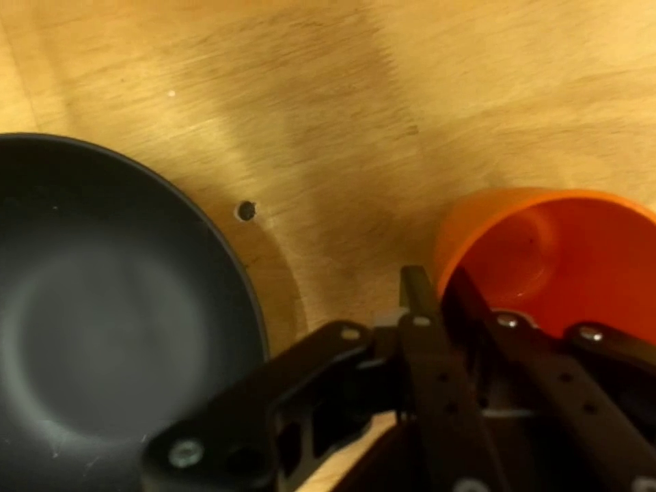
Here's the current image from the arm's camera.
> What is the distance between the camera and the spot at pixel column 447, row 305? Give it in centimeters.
15.8 cm
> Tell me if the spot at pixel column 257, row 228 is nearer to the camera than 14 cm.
no
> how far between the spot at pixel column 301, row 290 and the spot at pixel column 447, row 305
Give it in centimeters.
9.7 cm
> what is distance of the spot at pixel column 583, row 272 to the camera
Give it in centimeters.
20.0 cm
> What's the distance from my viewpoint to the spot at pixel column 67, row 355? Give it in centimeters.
24.3 cm
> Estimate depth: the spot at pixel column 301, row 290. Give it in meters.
0.241 m
